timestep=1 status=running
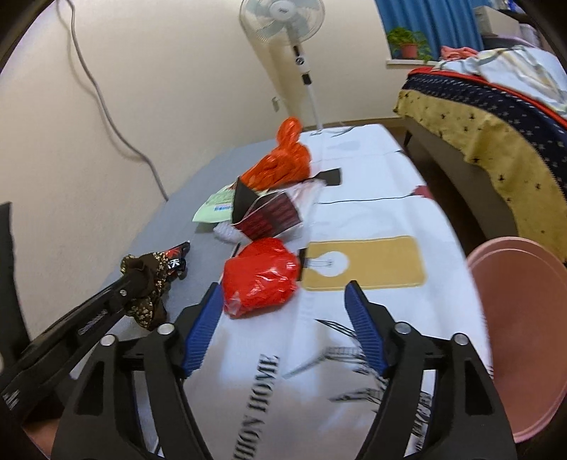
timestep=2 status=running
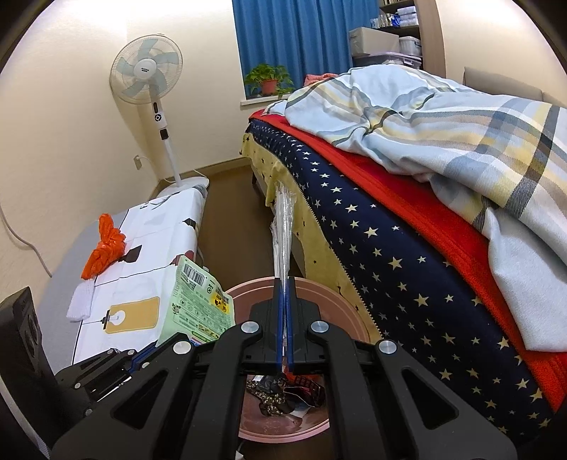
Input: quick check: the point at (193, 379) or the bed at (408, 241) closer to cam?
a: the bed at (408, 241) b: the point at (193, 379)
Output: b
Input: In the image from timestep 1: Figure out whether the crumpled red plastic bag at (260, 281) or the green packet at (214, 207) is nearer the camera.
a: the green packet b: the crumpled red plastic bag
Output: b
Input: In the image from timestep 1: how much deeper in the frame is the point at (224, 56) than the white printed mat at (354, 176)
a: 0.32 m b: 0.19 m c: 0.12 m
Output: a
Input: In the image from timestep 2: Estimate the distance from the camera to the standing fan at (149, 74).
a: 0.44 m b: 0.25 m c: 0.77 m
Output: c
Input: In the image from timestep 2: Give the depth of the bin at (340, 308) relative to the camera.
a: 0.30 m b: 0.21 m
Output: a
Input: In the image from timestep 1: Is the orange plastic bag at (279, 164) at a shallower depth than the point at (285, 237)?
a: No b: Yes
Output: a
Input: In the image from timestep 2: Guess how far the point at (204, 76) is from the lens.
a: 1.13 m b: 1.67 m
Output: a
